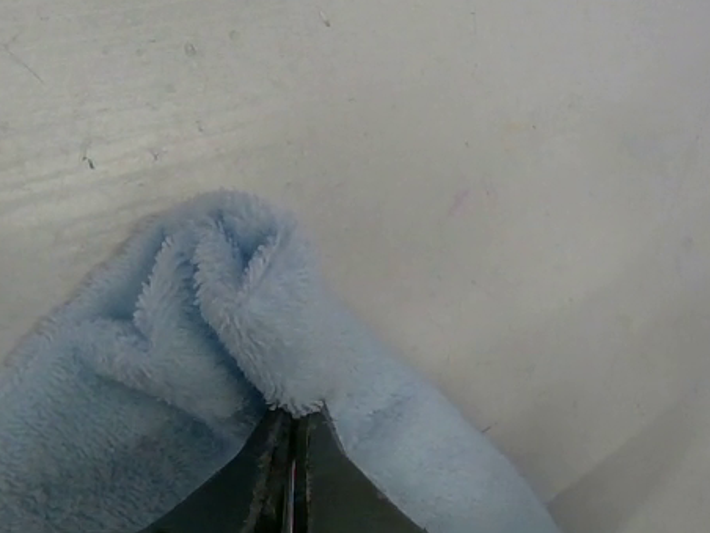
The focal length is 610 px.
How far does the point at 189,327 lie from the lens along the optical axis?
0.140 metres

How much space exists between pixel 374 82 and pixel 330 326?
0.274 feet

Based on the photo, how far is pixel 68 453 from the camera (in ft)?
0.432

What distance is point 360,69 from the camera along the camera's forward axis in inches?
7.53

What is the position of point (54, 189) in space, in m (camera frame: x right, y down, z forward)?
(-0.071, -0.018, 0.143)

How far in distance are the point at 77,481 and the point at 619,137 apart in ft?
0.789

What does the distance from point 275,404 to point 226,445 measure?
19mm

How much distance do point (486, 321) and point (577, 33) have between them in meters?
0.120

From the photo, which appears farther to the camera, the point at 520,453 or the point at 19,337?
the point at 520,453

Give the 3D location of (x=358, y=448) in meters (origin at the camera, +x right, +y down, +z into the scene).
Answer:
(0.001, 0.045, 0.148)

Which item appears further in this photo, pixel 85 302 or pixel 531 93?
pixel 531 93

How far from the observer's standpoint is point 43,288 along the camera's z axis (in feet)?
0.465

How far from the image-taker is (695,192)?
0.298m

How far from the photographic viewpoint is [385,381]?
158 mm

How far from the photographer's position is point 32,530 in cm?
12.9

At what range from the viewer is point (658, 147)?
0.280 metres

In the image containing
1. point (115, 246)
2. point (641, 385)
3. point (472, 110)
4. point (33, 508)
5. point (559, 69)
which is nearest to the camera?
point (33, 508)

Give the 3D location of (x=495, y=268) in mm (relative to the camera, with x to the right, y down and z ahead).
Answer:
(51, 1, 224)

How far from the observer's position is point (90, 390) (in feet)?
0.445

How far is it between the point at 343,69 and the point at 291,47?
0.058ft

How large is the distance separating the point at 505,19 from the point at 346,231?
103mm

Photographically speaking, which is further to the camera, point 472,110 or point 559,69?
point 559,69

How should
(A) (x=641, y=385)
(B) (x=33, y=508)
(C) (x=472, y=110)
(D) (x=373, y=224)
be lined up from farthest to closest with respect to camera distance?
(A) (x=641, y=385)
(C) (x=472, y=110)
(D) (x=373, y=224)
(B) (x=33, y=508)
